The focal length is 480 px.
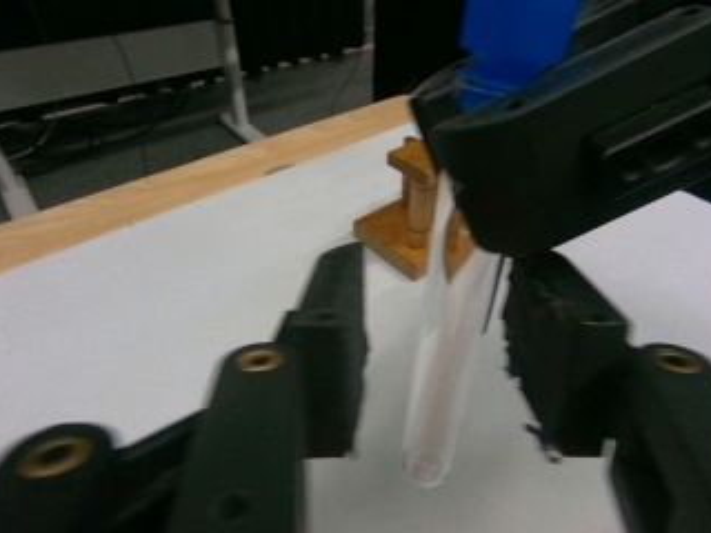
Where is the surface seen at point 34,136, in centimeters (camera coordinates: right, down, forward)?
(-114.9, -46.8, 182.0)

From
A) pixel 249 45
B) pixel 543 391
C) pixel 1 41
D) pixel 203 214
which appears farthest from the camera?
pixel 249 45

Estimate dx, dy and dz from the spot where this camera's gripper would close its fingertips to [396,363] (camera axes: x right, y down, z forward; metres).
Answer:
(0.006, 0.049, 0.171)

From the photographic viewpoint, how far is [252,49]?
2.251 metres

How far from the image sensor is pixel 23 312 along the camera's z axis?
1.042 ft

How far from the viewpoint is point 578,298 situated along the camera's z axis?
0.076 metres

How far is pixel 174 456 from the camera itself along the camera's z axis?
71 millimetres

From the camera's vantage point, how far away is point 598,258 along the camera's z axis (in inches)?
13.96

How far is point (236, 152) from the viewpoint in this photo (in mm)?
518

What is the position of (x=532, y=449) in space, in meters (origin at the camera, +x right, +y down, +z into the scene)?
(0.091, 0.094, 0.241)

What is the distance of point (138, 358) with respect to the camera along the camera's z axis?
0.946ft

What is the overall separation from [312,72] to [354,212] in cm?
224.3

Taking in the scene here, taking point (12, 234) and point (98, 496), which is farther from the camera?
point (12, 234)

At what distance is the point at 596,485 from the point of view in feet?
0.742

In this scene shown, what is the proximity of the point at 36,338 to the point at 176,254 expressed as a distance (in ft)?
0.326

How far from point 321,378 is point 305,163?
1.309 ft

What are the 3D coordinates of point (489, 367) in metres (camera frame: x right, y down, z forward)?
(0.080, 0.060, 0.280)

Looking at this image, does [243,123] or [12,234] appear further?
[243,123]

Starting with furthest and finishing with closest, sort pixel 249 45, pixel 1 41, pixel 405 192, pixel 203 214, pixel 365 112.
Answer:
pixel 249 45, pixel 1 41, pixel 365 112, pixel 203 214, pixel 405 192

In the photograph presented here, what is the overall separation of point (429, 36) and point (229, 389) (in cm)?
138.3

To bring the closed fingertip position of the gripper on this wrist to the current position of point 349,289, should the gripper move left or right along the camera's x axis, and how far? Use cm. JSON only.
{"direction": "left", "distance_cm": 2.0}

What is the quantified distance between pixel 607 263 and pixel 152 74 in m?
1.688

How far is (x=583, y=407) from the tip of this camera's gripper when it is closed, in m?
0.045

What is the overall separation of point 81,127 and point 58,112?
120mm

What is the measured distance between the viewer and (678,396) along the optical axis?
2.31 inches

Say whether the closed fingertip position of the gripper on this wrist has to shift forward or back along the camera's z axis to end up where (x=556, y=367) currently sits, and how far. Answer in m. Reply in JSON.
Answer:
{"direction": "back", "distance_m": 0.037}

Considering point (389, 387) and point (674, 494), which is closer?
point (674, 494)
